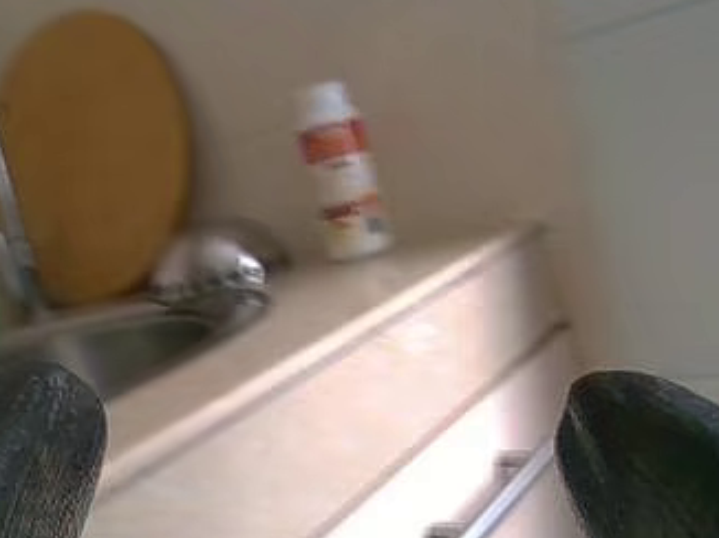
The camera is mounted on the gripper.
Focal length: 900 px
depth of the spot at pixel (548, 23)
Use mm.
652 mm

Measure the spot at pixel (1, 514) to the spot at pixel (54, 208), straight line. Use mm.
885 mm

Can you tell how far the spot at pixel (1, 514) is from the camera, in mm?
67 mm

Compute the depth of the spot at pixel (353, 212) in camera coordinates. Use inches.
27.5 in

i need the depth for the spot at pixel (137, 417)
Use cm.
39.4 cm

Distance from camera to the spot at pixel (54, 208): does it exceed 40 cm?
Yes

